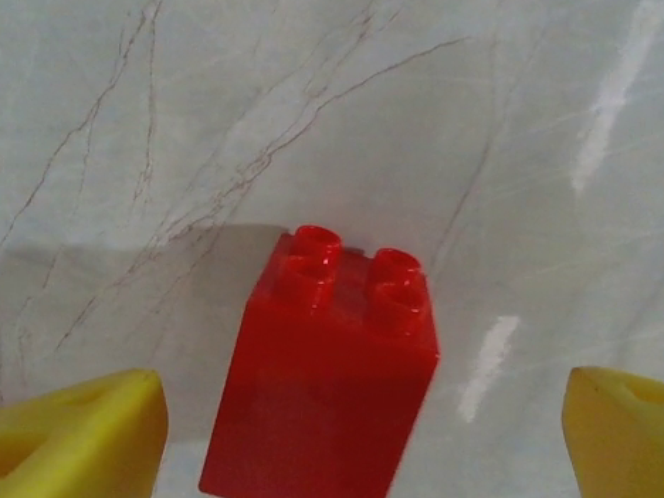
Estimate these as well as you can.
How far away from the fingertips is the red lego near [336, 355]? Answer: 1.2 centimeters.
